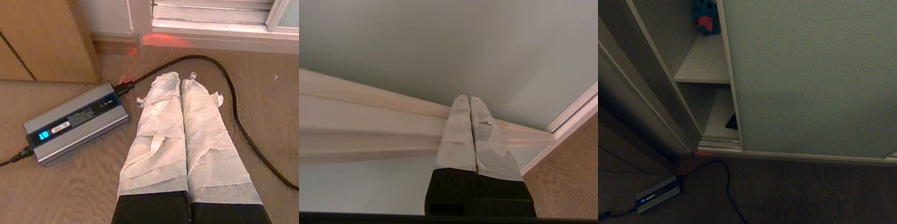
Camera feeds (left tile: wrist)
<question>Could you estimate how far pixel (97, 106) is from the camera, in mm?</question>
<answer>757 mm</answer>
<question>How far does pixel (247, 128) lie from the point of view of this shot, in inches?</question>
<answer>30.7 in</answer>
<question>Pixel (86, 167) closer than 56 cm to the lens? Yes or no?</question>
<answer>No</answer>
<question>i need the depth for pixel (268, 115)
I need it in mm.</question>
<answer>790 mm</answer>
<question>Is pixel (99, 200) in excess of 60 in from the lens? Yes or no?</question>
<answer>No</answer>
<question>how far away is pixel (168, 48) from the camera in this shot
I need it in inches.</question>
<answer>34.3 in</answer>
